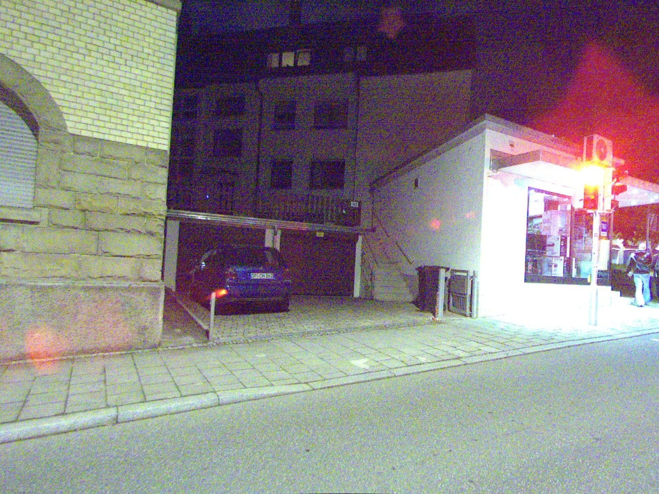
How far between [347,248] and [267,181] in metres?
7.41

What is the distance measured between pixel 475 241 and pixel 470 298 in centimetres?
121

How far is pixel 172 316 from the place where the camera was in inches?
304

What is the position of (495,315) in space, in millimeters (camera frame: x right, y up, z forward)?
(3537, -1411, 8472)

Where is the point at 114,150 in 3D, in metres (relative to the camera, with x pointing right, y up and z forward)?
(-2.83, 1.22, 5.49)

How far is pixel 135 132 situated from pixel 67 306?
7.61ft

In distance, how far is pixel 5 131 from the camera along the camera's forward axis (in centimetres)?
514

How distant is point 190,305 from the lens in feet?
29.9

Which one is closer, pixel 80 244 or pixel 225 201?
pixel 80 244

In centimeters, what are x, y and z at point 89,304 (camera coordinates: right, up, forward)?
(-304, -71, 528)

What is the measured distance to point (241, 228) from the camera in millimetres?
12675

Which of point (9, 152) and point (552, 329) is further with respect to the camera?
point (552, 329)

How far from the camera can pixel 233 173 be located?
19442mm

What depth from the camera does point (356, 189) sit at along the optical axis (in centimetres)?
1761

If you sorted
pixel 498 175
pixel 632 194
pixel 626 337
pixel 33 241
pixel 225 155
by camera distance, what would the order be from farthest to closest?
pixel 225 155 > pixel 632 194 > pixel 498 175 > pixel 626 337 > pixel 33 241

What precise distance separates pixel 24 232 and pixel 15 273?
1.58 feet

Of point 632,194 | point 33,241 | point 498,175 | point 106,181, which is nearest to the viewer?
point 33,241

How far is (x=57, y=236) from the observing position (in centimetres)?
518

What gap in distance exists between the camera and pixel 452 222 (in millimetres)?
9902

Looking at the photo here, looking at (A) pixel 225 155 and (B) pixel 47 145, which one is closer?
(B) pixel 47 145

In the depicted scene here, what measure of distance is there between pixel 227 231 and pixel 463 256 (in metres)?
7.04

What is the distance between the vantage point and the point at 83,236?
532 centimetres

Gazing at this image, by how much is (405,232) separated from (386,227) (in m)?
1.84
